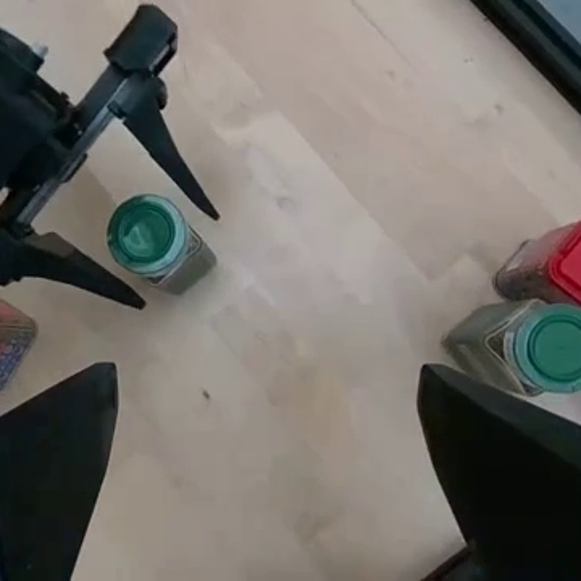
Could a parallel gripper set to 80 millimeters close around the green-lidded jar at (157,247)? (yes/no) yes
